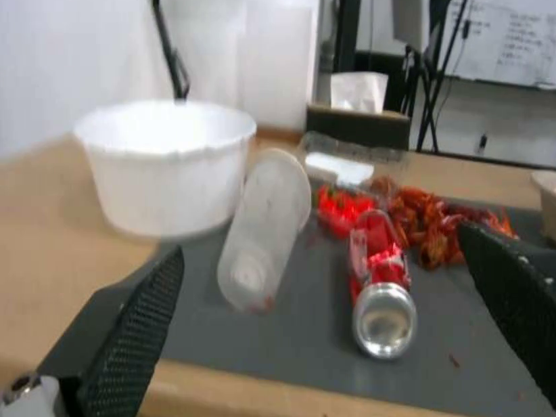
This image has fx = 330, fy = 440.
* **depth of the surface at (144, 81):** 858 millimetres.
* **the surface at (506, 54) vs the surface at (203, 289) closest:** The surface at (203, 289).
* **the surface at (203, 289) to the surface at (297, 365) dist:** 121 millimetres.
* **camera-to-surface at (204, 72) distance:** 833 millimetres.
